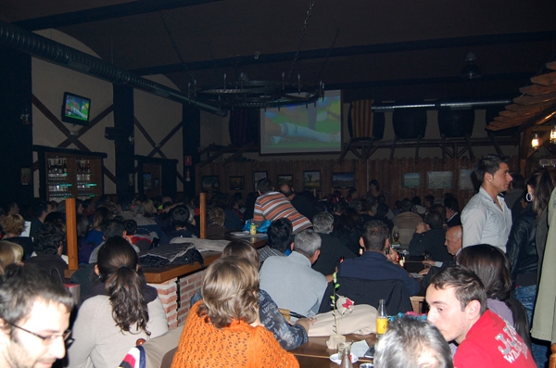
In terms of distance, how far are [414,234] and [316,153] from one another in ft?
30.3

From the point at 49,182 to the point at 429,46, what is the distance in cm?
902

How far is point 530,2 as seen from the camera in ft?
27.7

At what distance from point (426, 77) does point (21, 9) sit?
33.8 feet

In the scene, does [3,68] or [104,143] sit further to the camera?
[104,143]

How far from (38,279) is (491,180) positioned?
3311 millimetres

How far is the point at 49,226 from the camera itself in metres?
4.10

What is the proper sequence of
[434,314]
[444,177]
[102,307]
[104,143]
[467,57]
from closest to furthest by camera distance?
[434,314] < [102,307] < [467,57] < [104,143] < [444,177]

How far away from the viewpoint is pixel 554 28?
9398mm

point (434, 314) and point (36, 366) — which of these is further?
point (434, 314)

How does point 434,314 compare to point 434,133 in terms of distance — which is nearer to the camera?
point 434,314

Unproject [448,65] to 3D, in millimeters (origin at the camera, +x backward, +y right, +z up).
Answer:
(-12414, 4576, 3192)

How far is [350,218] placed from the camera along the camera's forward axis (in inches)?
241

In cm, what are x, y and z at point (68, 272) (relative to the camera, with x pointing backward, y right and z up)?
(-405, -184, -77)

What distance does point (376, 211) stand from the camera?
28.4 ft

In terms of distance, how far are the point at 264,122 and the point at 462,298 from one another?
13.8 metres

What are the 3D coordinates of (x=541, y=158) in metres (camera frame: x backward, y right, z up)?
(-11.55, 6.60, 0.65)

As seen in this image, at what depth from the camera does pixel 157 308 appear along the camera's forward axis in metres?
2.77

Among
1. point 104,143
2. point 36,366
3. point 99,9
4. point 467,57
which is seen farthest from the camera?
point 104,143

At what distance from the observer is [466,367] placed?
1.66m

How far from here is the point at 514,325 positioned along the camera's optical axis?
228cm

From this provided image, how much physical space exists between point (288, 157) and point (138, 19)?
8.66 m

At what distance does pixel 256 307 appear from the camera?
208 centimetres
